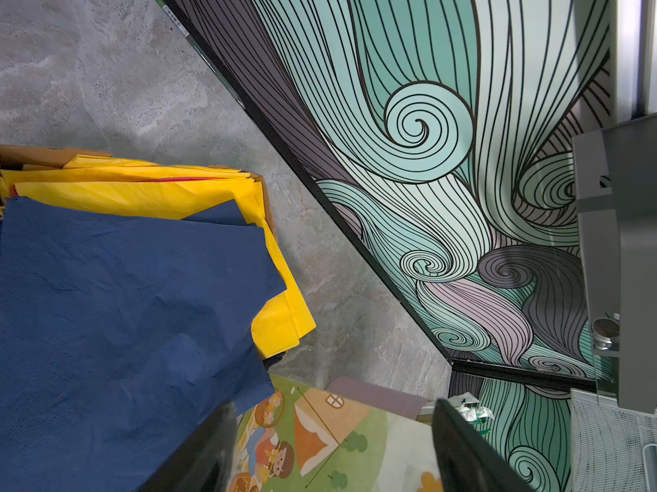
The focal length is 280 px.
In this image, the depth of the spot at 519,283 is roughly 52.6 centimeters.
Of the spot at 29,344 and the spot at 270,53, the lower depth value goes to the spot at 29,344.
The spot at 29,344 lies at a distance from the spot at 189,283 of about 10.8 centimeters.
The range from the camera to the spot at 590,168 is 24.3 centimeters.
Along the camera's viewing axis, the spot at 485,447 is 6.9 centimeters out.
